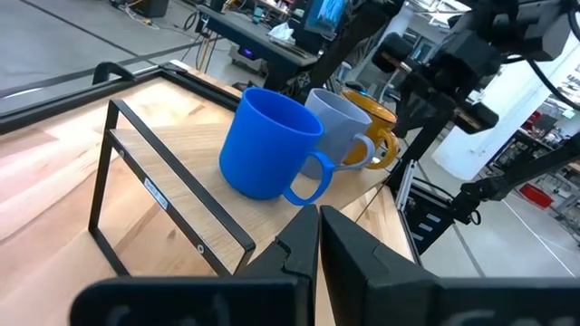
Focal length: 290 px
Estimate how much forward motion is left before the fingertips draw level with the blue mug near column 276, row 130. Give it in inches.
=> 6.1 inches
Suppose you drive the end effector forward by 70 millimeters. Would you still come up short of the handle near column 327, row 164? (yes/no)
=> yes
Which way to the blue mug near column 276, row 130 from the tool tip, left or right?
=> left
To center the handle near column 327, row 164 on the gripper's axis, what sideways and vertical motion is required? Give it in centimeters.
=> right: 2.1 centimeters / down: 3.4 centimeters
